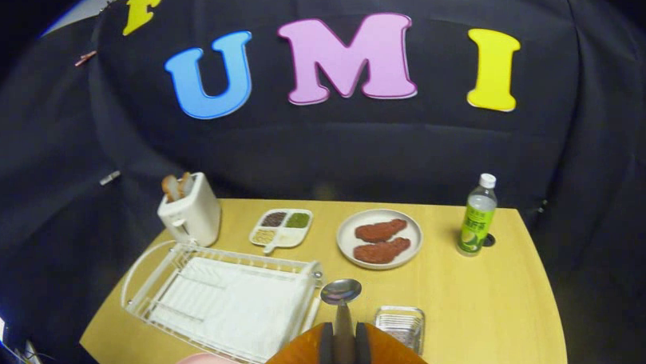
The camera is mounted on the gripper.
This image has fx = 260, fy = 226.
Is the point at 453,229 less than 0.3 m away from where the picture was taken?
Options: No | Yes
Answer: No
Is the point at 465,358 less than 0.51 m away from where the picture was taken?
Options: Yes | No
Answer: Yes
Is the point at 531,133 less than 1.2 m away from where the picture was taken?
Options: Yes | No
Answer: Yes
Is the point at 292,109 less than 0.5 m away from where the picture was taken?
Options: Yes | No
Answer: No
Is the point at 169,354 less than 0.14 m away from where the picture was taken?
Options: Yes | No
Answer: No
Is the point at 410,71 less than 0.9 m away from where the picture was taken?
Options: No | Yes
Answer: Yes
Give me the range from the camera to the point at 360,41.
Options: 0.19 m | 0.60 m | 0.34 m | 0.11 m
Answer: 0.60 m
Say how far the point at 465,358 is from the point at 453,229.
Options: 0.38 m | 0.26 m
Answer: 0.38 m
